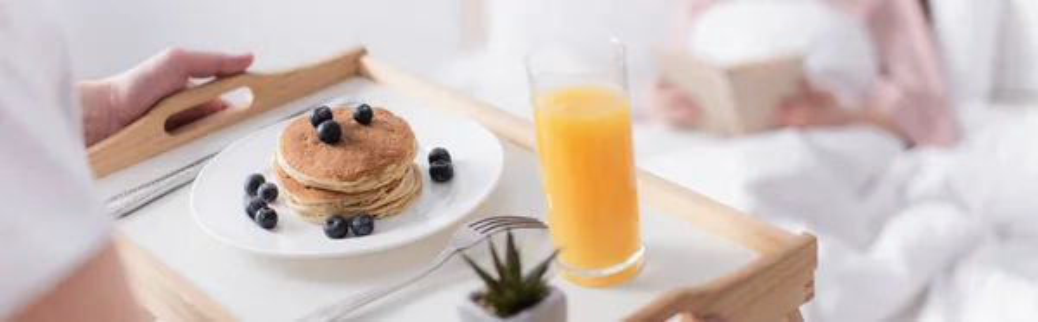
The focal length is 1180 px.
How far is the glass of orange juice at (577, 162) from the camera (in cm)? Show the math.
Edges: (574, 39), (608, 287)
Physical size ≈ 19.3 cm
Size in the image = √((608 - 574)² + (287 - 39)²) = 250 px
Distance = focal length × physical size / size in the image = 1180 × 19.3 / 250 = 91.1 cm
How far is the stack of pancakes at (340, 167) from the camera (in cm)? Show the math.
Edges: (273, 170), (421, 171)
Physical size ≈ 12.7 cm
Size in the image = √((421 - 273)² + (171 - 170)²) = 148 px
Distance = focal length × physical size / size in the image = 1180 × 12.7 / 148 = 101.3 cm
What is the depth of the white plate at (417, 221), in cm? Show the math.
Edges: (189, 196), (503, 172)
Physical size ≈ 28.4 cm
Size in the image = √((503 - 189)² + (196 - 172)²) = 315 px
Distance = focal length × physical size / size in the image = 1180 × 28.4 / 315 = 106.4 cm
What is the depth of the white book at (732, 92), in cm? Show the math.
Edges: (658, 70), (806, 77)
Physical size ≈ 23.5 cm
Size in the image = √((806 - 658)² + (77 - 70)²) = 148 px
Distance = focal length × physical size / size in the image = 1180 × 23.5 / 148 = 187.4 cm
